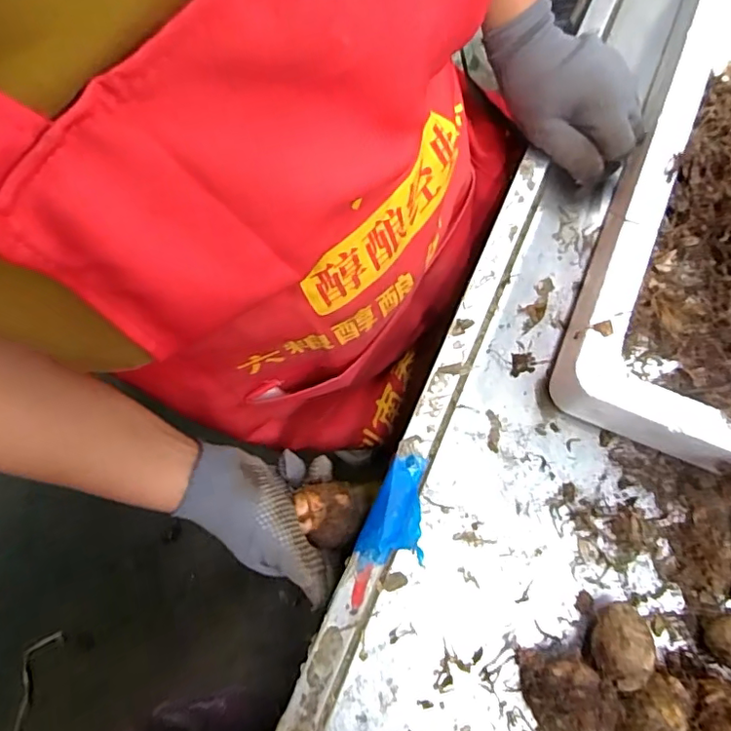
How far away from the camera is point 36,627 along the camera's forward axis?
3.562 feet

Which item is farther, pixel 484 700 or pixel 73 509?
pixel 73 509

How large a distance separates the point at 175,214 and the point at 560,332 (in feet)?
1.008

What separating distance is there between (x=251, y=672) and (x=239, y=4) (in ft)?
3.679

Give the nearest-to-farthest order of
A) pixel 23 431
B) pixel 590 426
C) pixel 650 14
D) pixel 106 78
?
1. pixel 106 78
2. pixel 23 431
3. pixel 590 426
4. pixel 650 14

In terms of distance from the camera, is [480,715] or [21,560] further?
[21,560]

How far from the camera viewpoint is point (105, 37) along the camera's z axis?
137 millimetres

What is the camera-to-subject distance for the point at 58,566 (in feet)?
3.632

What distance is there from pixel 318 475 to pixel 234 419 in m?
0.080

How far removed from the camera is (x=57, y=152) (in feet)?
0.470

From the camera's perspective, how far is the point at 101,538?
43.89 inches

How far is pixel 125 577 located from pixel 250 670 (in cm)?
30.5

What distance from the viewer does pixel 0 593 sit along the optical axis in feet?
3.640

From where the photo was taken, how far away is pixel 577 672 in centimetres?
32.5

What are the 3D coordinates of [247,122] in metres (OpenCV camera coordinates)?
(-0.037, -0.076, 0.169)

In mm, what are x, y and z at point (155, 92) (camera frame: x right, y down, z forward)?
(-58, -75, 148)

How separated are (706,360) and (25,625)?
1258 mm

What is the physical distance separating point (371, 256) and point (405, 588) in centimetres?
21.7

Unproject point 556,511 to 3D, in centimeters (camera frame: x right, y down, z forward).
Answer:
(13.1, 9.9, 38.0)

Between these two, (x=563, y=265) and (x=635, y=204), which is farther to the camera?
(x=563, y=265)

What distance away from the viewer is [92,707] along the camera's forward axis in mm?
1034

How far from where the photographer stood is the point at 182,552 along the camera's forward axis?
1.104 meters

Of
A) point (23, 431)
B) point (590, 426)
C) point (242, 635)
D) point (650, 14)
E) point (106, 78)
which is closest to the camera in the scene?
point (106, 78)
